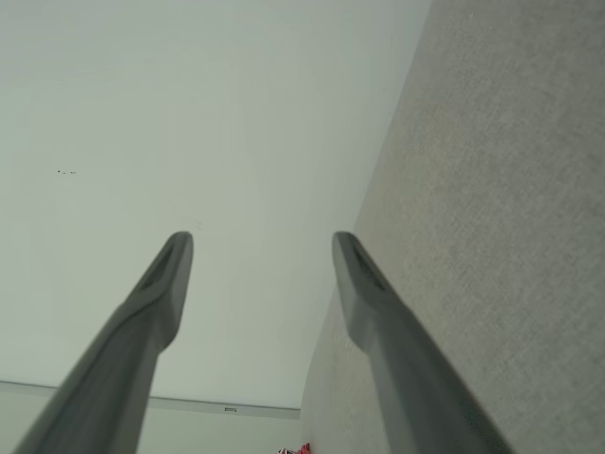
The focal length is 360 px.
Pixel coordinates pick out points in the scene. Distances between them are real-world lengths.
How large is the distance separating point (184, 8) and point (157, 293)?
1.748 feet

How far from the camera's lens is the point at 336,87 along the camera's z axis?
0.556 metres

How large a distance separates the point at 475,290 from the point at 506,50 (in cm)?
14.3

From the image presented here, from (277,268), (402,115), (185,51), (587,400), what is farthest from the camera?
(277,268)

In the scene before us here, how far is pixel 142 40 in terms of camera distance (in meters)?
0.499

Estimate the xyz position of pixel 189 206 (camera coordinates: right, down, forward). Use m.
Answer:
(-0.223, -0.040, 0.674)

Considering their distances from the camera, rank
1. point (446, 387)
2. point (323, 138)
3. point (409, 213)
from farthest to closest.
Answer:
1. point (323, 138)
2. point (409, 213)
3. point (446, 387)

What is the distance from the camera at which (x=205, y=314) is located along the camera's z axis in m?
0.864

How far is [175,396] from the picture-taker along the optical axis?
3.567 feet

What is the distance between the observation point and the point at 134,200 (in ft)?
2.162

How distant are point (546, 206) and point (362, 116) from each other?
1.448 feet

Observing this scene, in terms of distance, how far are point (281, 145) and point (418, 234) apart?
36.7cm

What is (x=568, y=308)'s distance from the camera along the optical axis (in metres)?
0.165

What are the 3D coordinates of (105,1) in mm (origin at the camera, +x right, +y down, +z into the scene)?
(-281, -325, 464)

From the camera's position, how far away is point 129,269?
764 mm

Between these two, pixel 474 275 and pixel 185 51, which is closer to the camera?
pixel 474 275

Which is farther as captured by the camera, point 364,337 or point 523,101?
point 523,101

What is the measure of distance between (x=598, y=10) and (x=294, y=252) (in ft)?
2.055

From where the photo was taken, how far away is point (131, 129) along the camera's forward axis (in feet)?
1.892

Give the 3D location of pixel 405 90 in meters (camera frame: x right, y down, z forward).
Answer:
(0.106, -0.143, 0.380)

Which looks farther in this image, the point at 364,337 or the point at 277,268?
the point at 277,268

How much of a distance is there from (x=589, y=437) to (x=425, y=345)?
135 mm

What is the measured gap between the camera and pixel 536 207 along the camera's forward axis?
7.32 inches
